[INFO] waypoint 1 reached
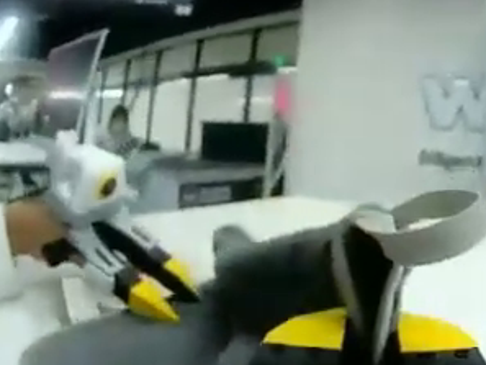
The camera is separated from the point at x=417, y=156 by 2.48 metres.
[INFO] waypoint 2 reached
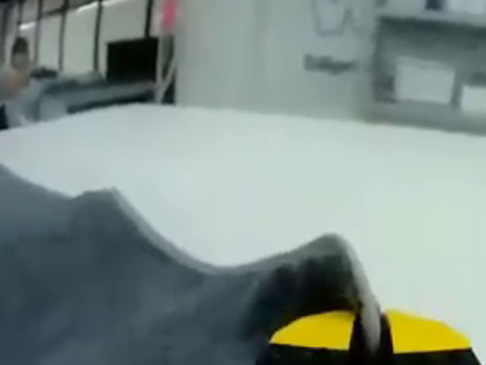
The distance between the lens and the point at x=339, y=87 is 2.46 metres.
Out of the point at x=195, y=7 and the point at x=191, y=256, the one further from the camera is the point at x=195, y=7.
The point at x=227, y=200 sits 0.37 metres from the camera.
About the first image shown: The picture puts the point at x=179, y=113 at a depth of 4.93 metres.
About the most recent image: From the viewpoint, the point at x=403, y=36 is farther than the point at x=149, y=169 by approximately 1.67 metres.
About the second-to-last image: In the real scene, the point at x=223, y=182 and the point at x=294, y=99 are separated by 1.03 metres, point to point.
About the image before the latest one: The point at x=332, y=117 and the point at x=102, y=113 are 5.00 metres apart.
